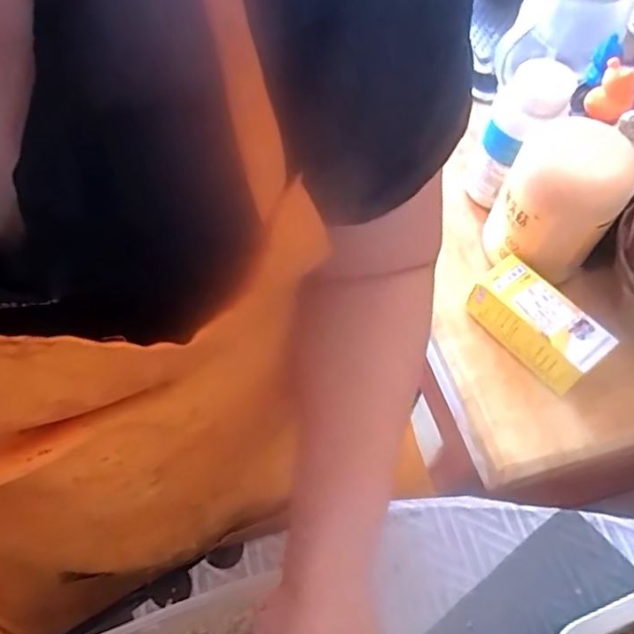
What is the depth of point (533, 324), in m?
0.606
